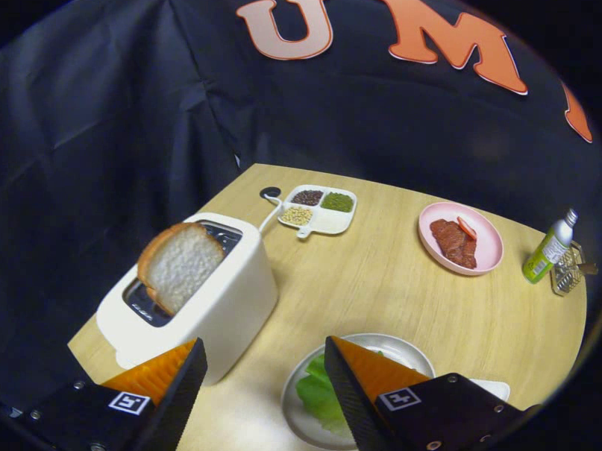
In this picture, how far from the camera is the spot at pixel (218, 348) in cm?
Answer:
22.8
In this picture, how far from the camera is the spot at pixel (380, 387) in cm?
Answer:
7.7
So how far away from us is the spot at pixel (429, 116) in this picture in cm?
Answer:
50.9
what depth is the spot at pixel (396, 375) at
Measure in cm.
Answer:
8.5
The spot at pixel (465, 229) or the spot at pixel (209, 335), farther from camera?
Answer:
spot at pixel (465, 229)
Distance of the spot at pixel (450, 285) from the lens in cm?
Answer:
37.0
